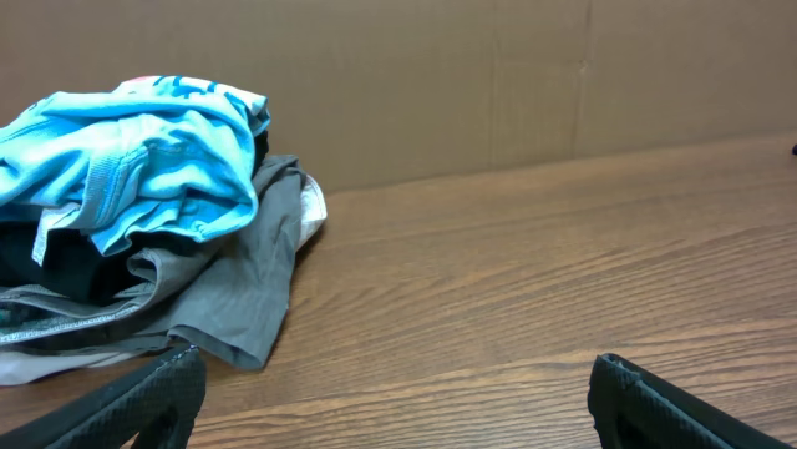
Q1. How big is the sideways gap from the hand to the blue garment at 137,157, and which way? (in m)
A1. left by 0.170 m

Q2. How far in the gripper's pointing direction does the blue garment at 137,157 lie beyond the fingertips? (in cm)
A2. roughly 18.2 cm

